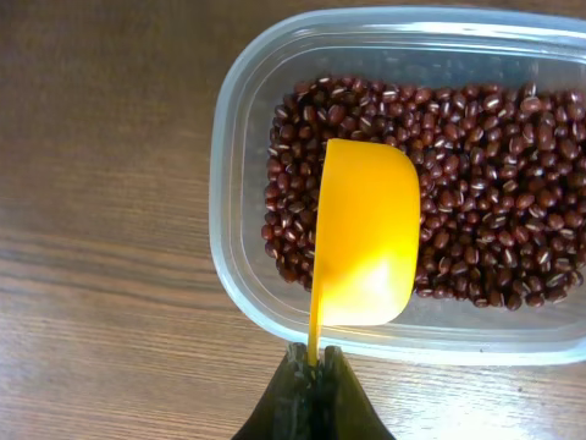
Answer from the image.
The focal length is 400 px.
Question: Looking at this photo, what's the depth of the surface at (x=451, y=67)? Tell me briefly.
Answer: 148 mm or so.

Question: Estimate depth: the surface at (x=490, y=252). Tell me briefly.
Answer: Around 164 mm.

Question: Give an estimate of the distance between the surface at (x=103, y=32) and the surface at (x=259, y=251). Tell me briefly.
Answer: Around 156 mm, point to point.

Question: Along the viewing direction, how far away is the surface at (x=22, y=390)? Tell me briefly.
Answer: Looks like 238 mm.

